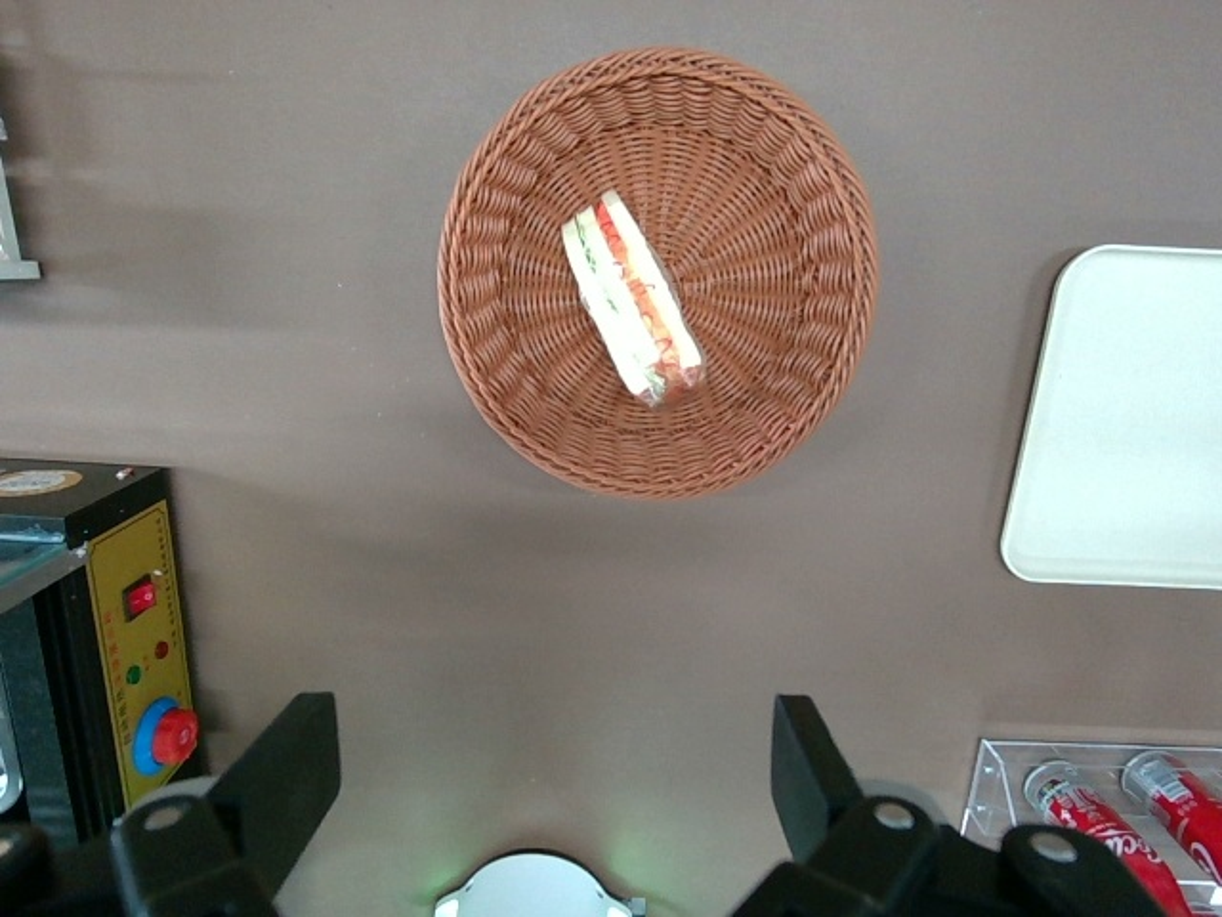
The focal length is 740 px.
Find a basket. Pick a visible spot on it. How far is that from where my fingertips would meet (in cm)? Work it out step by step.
Where the fingertips would meet: pixel (561, 705), depth ≈ 16.3 cm
Basket: pixel (739, 186), depth ≈ 51.3 cm
Forward = object depth − fingertip depth = 51.3 − 16.3 = 35.0 cm
Right of the fingertips ≈ 9.8 cm
Down from the fingertips ≈ -24.8 cm
Distance = √(forward² + right² + down²) = √(35.0² + 9.8² + (-24.8)²) = 44.0 cm
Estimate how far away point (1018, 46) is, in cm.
49.9
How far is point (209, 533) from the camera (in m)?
0.605
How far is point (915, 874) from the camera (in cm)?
9.3
